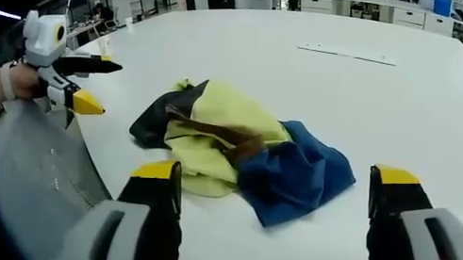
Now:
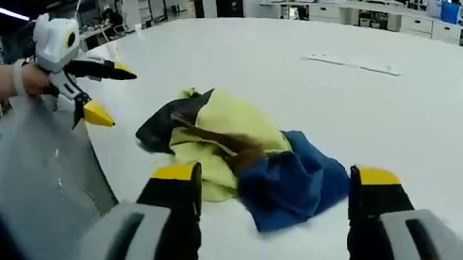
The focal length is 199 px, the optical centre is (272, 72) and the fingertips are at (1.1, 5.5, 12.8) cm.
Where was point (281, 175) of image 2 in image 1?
[281, 167]
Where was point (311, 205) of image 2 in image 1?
[315, 197]
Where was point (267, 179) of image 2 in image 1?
[269, 171]
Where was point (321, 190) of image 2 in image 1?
[323, 181]
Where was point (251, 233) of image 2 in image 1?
[254, 227]
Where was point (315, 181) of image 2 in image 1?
[318, 171]
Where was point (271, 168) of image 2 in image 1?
[271, 159]
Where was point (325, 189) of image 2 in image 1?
[328, 180]
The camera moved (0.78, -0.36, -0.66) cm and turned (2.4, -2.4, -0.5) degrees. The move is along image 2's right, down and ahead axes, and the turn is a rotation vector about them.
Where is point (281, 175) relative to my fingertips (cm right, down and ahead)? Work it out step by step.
In image 1: (281, 167)
Lens distortion: too large to triangulate
Depth ≈ 17.9 cm
Right of the camera ≈ 0.9 cm
Down from the camera ≈ 10.2 cm
From the fingertips = (right, down, depth) - fingertips = (0.9, 10.2, 17.9) - (1.1, 5.5, 12.8) = (-0.2, 4.7, 5.1) cm
Between the fingers? no
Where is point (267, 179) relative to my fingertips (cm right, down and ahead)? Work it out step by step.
In image 1: (269, 171)
Lens distortion: too large to triangulate
Depth ≈ 17.8 cm
Right of the camera ≈ -0.5 cm
Down from the camera ≈ 10.6 cm
From the fingertips = (right, down, depth) - fingertips = (-0.5, 10.6, 17.8) - (1.1, 5.5, 12.8) = (-1.6, 5.1, 5.0) cm
Between the fingers? no
